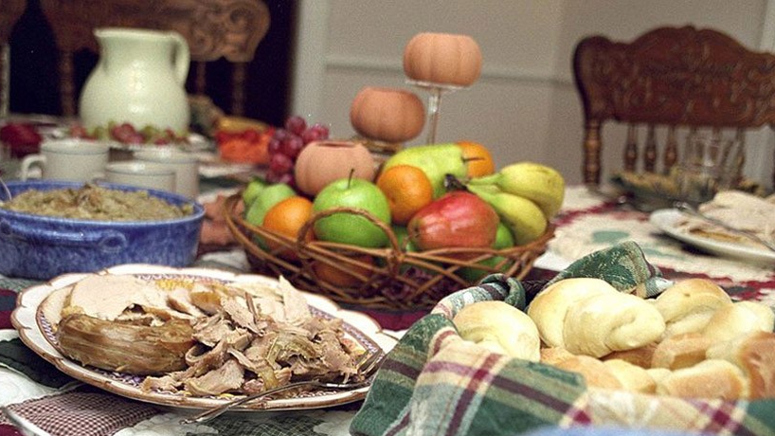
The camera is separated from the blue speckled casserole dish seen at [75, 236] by 1.54 meters.
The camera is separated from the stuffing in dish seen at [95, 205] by 1.62 meters.
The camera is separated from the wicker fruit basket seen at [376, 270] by 1.53 meters.
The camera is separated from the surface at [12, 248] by 1.56 meters.
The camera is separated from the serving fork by 1.27 meters.
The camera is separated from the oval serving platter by 1.21 meters.
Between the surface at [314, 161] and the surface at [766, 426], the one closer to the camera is the surface at [766, 426].
